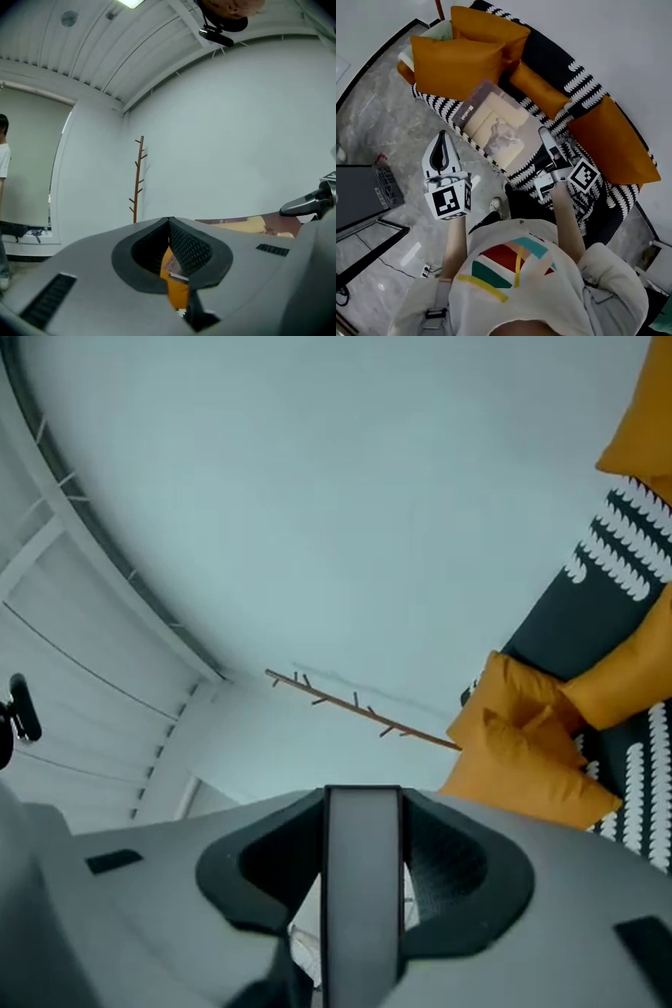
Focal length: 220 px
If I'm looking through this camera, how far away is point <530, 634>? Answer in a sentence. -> In this image, the depth of point <530, 634> is roughly 47.5 cm.
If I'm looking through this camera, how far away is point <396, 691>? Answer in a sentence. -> In this image, the depth of point <396, 691> is roughly 107.7 cm.
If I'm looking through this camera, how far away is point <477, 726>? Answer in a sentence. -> In this image, the depth of point <477, 726> is roughly 46.0 cm.
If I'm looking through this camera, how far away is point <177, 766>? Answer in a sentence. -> In this image, the depth of point <177, 766> is roughly 211.3 cm.
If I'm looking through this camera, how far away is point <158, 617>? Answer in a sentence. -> In this image, the depth of point <158, 617> is roughly 156.1 cm.
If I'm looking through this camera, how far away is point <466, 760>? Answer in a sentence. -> In this image, the depth of point <466, 760> is roughly 47.2 cm.
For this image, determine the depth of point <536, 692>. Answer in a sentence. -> Point <536, 692> is at a depth of 46.5 cm.
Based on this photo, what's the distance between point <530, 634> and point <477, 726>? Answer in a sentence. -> distance from point <530, 634> to point <477, 726> is roughly 30.2 cm
